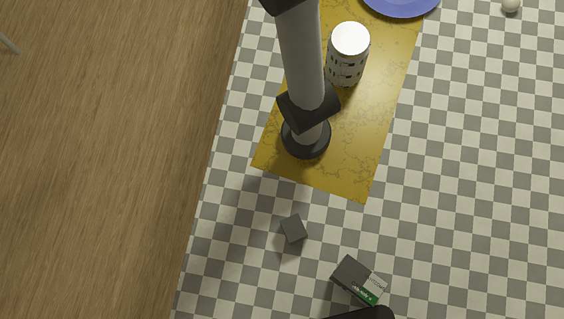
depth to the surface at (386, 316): 90 centimetres
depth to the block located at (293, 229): 92 centimetres
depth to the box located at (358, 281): 85 centimetres
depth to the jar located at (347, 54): 92 centimetres
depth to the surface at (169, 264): 180 centimetres
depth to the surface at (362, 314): 91 centimetres
